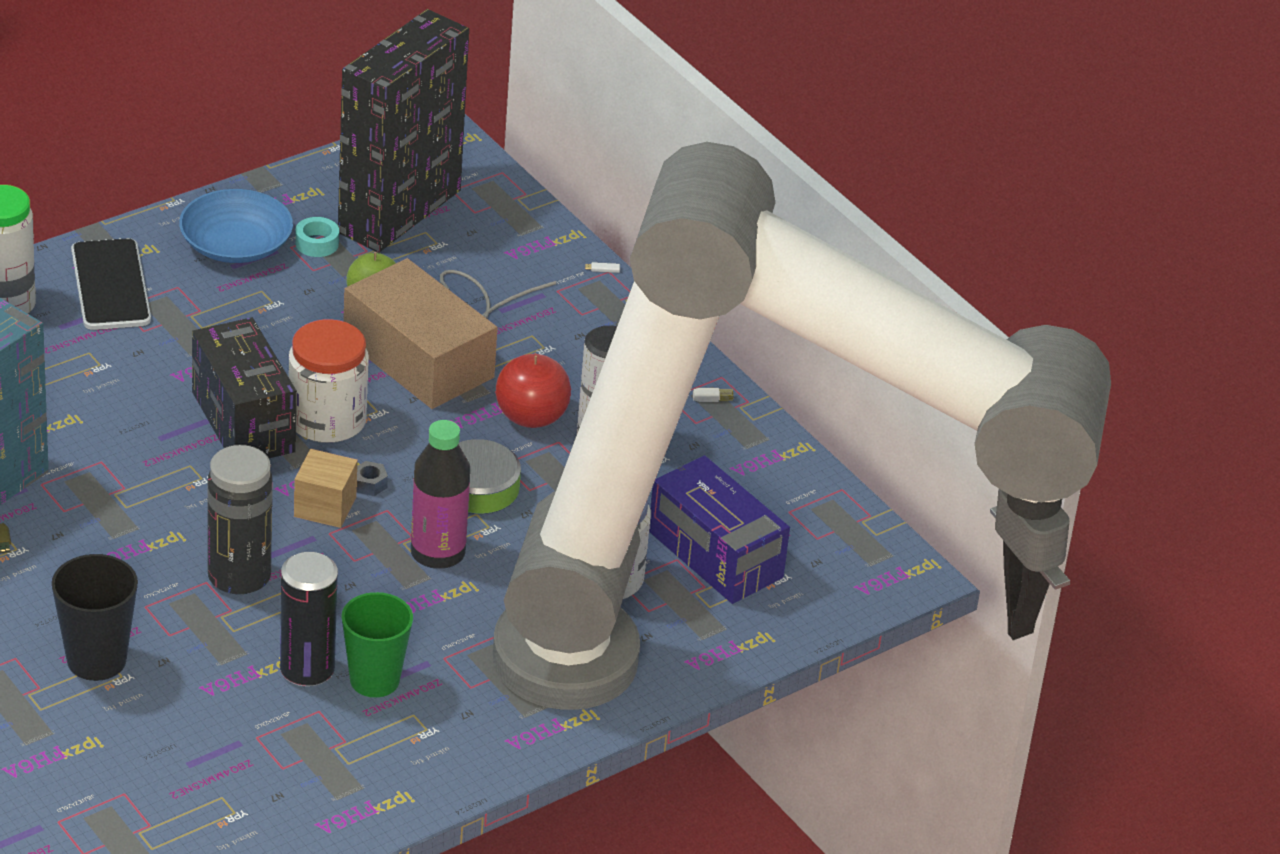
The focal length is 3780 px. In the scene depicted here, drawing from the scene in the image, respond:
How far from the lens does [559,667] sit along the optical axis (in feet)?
11.913

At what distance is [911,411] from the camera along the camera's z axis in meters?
3.969

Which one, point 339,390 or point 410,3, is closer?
point 339,390

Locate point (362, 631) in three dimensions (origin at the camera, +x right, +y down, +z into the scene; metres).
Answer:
(-0.267, 0.197, 3.637)

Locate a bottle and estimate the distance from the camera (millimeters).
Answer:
[440,499], 3718 millimeters

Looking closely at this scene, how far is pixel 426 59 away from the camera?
4.070 m

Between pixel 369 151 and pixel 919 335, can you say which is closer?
pixel 919 335

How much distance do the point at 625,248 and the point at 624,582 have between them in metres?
0.839

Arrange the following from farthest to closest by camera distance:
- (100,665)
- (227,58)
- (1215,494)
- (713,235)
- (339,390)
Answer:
(227,58)
(1215,494)
(339,390)
(100,665)
(713,235)

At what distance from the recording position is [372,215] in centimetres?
413.6

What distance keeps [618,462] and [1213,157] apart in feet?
7.629

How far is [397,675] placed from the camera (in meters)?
3.624

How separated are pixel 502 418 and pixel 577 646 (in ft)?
1.441

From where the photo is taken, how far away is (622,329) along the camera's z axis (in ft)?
11.124

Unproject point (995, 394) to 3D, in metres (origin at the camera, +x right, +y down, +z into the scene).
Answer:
(0.312, -0.029, 3.315)

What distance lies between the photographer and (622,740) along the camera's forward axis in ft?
11.848

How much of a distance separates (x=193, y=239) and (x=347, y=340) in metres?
0.347

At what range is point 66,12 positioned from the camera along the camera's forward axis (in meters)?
5.642
